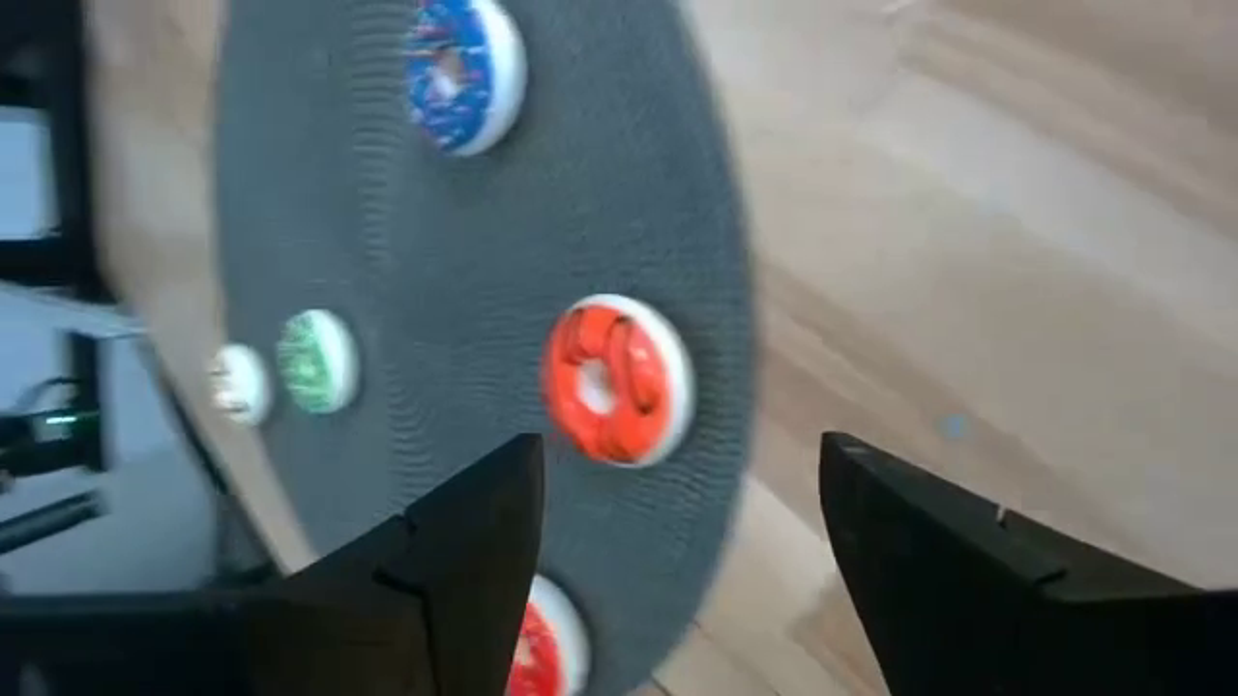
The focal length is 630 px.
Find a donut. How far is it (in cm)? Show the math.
Pixel: (616, 366)
Edge pixels: (618, 296), (618, 464)
Size in pixels = 464 − 296 = 168 px
Real size ≈ 4.8 cm
Depth = focal length × real size / size in pixels = 630 × 4.8 / 168 = 18.0 cm
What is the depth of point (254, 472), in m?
0.436
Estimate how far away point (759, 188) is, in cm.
15.4
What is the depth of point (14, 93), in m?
0.533
